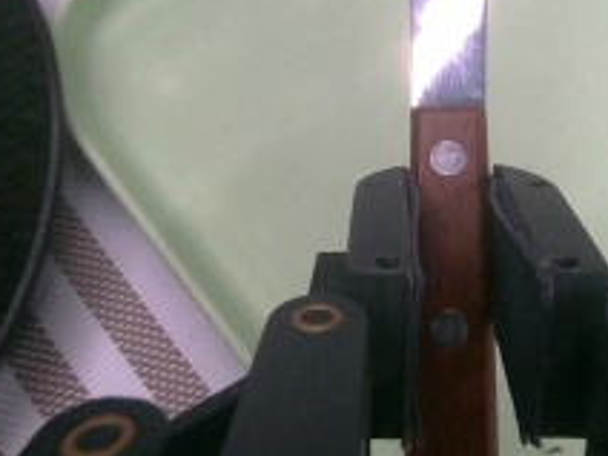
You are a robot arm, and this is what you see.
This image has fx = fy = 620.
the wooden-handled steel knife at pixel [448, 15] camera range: 3.7 in
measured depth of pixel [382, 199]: 3.5 in
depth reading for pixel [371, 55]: 6.8 in
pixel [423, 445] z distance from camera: 3.4 in
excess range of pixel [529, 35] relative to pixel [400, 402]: 3.7 in
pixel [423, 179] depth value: 3.6 in
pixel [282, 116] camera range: 6.8 in
